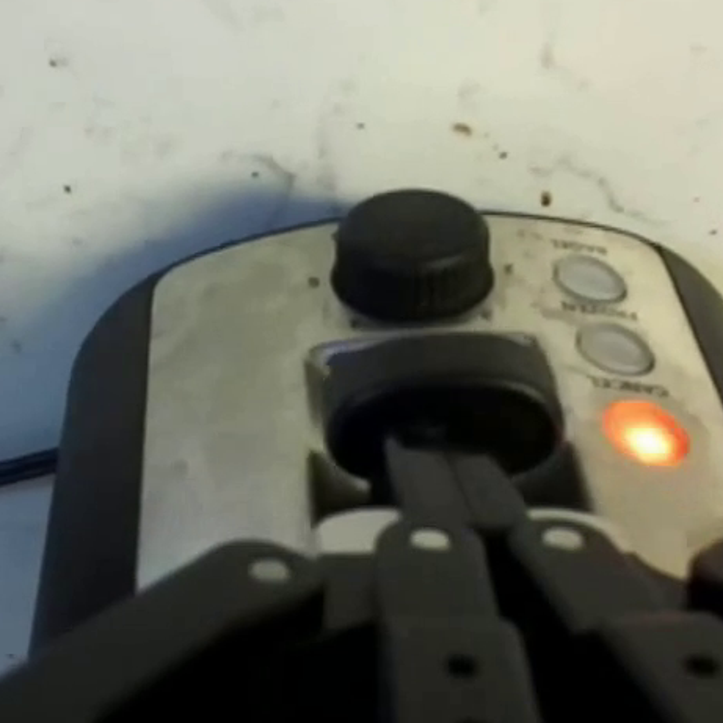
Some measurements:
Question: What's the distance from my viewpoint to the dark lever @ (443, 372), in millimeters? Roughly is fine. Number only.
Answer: 185

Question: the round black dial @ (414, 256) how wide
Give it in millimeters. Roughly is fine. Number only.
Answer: 26

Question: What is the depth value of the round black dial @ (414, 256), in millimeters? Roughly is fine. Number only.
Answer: 192

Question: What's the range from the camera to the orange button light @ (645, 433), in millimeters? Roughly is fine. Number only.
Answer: 178

